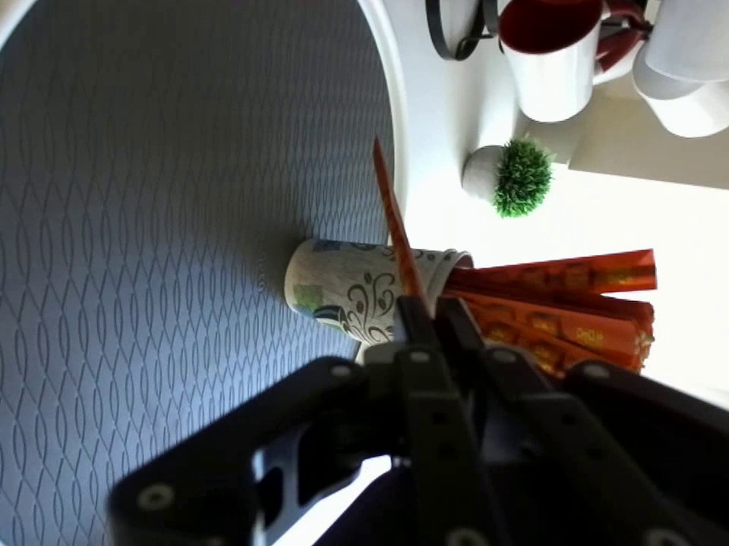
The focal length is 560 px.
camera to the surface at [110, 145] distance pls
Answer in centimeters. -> 25.1 cm
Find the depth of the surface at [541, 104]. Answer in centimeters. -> 58.8 cm
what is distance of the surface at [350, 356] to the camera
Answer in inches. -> 21.7 in
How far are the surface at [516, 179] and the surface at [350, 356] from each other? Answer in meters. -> 0.385 m
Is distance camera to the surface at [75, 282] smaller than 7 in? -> no
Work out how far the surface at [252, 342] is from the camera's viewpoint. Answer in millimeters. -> 396 mm
